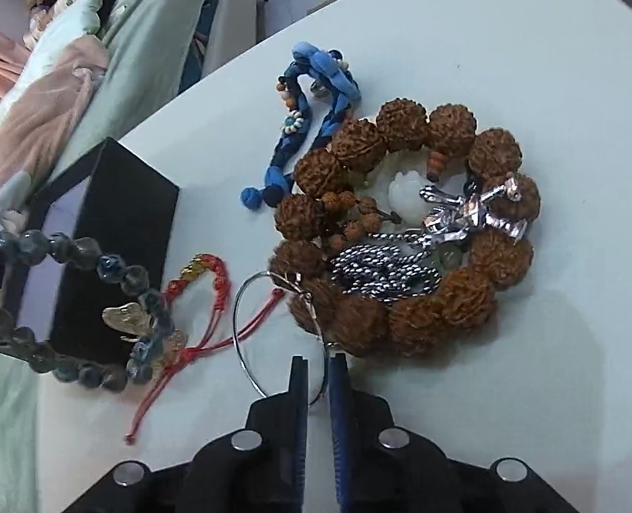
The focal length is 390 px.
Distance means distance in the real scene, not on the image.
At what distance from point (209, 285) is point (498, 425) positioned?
0.451ft

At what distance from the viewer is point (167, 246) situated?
208mm

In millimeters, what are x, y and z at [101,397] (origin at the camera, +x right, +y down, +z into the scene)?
(-126, 82, 190)

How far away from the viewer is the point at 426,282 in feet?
0.385

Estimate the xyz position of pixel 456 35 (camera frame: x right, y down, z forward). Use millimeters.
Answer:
(71, -112, 162)

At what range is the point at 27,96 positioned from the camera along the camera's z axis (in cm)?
47.4

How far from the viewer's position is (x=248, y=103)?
22.6 cm

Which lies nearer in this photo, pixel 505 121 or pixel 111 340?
pixel 505 121

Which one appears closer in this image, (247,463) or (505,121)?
(247,463)

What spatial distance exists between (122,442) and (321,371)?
12.5cm

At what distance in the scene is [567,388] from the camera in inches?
3.51

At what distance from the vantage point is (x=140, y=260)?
0.618ft

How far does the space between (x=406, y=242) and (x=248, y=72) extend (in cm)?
18.9

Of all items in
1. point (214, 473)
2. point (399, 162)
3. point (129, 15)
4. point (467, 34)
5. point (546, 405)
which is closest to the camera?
point (214, 473)

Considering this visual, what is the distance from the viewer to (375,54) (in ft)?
0.609

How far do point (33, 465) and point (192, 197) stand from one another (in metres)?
0.260

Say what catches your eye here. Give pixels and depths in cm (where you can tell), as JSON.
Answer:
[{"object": "red cord bracelet", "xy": [203, 288]}, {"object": "white table", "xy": [597, 151], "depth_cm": 10.7}, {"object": "brown nut-bead bracelet", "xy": [403, 226]}, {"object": "blue braided bracelet", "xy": [303, 120]}, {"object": "silver chain", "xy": [384, 270]}, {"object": "thin silver ring bangle", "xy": [256, 332]}]

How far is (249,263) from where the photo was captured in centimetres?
17.1
